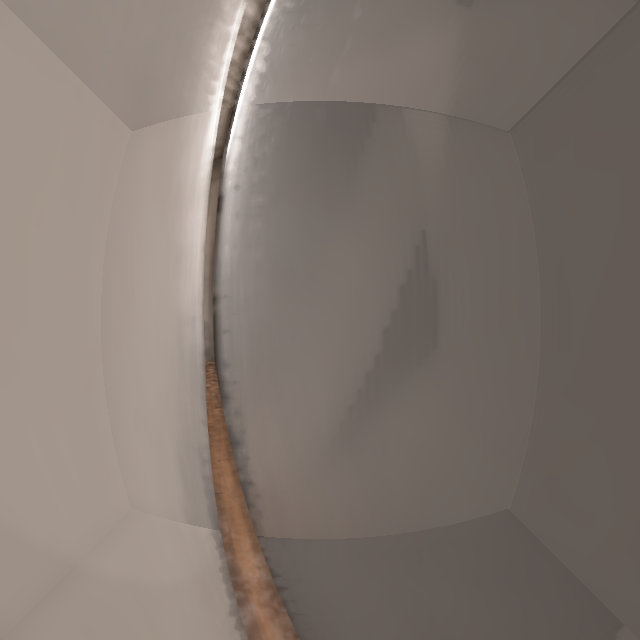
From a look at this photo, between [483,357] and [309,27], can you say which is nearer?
[483,357]

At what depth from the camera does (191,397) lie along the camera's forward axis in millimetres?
437

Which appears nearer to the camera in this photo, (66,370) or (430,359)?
(66,370)

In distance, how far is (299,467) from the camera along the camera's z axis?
20.9 cm

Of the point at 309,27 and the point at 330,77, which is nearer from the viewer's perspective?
the point at 330,77

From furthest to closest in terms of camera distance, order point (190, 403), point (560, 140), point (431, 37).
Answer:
point (190, 403), point (431, 37), point (560, 140)

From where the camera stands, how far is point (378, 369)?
0.359 feet

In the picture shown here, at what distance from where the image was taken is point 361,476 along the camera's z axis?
0.394ft

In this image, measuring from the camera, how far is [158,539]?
0.08 m

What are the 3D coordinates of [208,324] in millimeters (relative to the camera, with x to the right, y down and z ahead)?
(-1165, 47, 2759)

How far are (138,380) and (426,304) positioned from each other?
12.6 cm

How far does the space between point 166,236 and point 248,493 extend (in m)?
0.70

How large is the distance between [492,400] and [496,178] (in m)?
0.06

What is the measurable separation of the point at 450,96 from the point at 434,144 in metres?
0.02

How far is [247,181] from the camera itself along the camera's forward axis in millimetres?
472

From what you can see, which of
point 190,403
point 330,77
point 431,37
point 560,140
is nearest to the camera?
point 560,140

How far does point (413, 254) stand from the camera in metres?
0.09

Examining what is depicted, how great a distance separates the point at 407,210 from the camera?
9.0 cm

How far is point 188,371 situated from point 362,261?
0.40 meters

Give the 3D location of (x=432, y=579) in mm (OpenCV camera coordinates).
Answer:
(43, 100, 68)

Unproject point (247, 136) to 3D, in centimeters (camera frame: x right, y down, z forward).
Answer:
(-16.9, -42.8, 53.9)

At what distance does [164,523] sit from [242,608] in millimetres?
590

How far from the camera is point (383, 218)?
103 mm
